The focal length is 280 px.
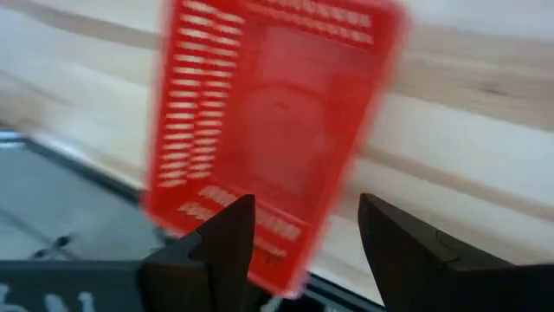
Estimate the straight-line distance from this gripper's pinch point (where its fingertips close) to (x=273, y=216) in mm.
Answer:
105

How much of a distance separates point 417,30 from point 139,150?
0.805ft

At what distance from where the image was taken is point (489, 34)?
0.138 meters

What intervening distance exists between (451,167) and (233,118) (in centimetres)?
14.5

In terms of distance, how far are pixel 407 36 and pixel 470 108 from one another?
0.052 metres

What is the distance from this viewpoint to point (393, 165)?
172 millimetres

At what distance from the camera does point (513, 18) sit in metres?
0.133

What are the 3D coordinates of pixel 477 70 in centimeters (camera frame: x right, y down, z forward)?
(10.4, -4.5, 14.4)

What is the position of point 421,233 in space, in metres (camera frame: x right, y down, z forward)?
(0.037, 0.020, 0.071)

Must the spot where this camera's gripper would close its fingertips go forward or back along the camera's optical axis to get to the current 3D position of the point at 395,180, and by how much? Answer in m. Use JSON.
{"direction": "forward", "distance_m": 0.064}

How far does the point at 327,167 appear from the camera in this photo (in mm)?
189

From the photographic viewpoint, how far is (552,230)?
5.72 inches

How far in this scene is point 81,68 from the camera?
10.81 inches

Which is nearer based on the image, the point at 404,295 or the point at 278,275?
the point at 404,295

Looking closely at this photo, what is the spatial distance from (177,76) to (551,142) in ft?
0.660

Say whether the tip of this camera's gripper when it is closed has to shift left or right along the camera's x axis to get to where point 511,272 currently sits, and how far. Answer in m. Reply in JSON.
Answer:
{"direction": "right", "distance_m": 0.026}

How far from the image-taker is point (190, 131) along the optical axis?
0.607 feet

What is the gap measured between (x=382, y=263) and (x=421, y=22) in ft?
0.433

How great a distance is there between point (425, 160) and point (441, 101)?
0.113 ft

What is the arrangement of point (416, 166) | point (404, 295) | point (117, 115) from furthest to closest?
point (117, 115)
point (416, 166)
point (404, 295)

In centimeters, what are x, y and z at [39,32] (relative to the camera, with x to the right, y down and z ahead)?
(-25.1, -13.1, 28.9)

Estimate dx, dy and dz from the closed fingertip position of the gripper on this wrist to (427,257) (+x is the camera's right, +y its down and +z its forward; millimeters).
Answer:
(23, 4, -46)

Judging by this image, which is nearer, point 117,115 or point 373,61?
point 373,61

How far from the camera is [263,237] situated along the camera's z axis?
0.634 ft

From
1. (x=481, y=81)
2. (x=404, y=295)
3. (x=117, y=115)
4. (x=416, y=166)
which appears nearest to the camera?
(x=404, y=295)

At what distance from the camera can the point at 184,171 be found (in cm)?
19.4

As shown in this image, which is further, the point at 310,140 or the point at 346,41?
the point at 310,140
